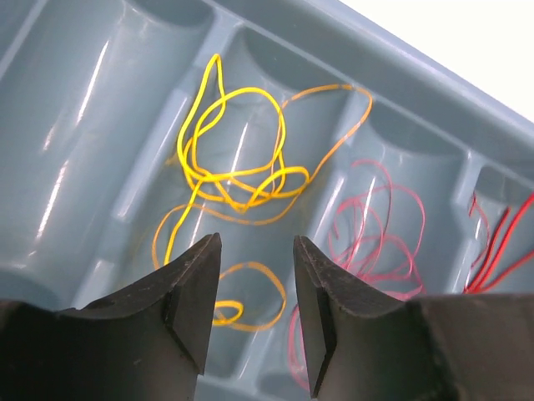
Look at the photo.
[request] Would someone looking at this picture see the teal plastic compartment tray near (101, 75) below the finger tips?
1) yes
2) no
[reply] 2)
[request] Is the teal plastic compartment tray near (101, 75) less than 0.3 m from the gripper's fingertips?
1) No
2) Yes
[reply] 2)
